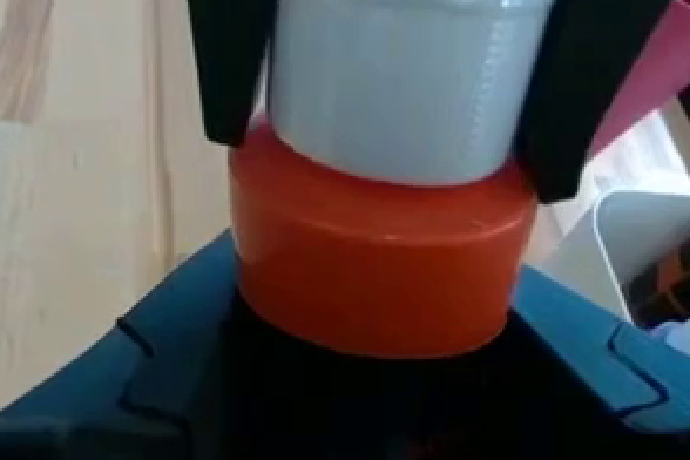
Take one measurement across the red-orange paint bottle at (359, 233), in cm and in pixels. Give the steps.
Physical size ~ 2.8 cm
Edge pixels: (233, 219), (522, 252)
Size in the image = sqrt((522 - 233)**2 + (252 - 219)**2) = 291 px
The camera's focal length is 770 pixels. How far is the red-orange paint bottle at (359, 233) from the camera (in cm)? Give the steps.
Distance from the camera = focal length * physical size / size in the image = 770 * 2.8 / 291 = 7.4 cm
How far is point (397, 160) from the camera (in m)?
0.069
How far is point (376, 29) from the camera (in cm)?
6.5
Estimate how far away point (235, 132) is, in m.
0.077
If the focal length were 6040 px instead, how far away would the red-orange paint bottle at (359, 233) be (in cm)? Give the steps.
Distance from the camera = focal length * physical size / size in the image = 6040 * 2.8 / 291 = 58.1 cm
